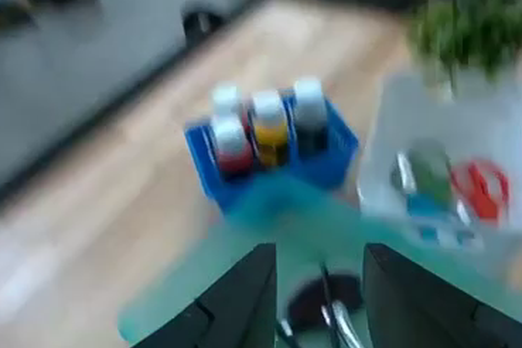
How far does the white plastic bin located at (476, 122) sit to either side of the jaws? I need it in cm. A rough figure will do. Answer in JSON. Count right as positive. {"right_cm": 19}
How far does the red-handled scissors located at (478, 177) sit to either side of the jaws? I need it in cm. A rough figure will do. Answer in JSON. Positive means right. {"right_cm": 18}
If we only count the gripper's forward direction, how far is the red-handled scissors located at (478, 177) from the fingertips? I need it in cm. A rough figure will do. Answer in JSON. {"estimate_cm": 33}
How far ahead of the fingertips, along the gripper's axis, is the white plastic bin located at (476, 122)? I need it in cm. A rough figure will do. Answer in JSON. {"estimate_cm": 37}
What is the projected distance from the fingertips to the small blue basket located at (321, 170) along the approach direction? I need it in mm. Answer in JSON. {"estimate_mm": 318}
